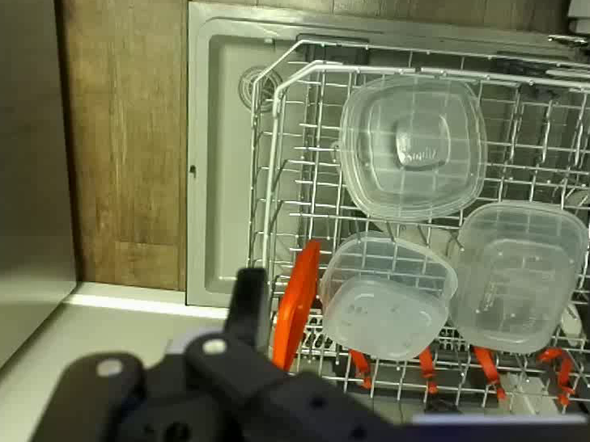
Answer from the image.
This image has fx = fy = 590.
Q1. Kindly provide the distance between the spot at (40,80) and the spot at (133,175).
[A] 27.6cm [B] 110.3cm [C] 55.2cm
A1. [A]

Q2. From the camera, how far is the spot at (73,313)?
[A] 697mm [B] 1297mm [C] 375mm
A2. [B]

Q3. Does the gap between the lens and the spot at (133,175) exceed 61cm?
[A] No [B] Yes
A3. [B]

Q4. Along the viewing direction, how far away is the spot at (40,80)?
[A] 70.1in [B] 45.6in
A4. [B]

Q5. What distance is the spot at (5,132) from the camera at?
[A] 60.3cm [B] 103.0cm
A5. [B]

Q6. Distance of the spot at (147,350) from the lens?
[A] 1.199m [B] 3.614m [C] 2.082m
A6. [A]

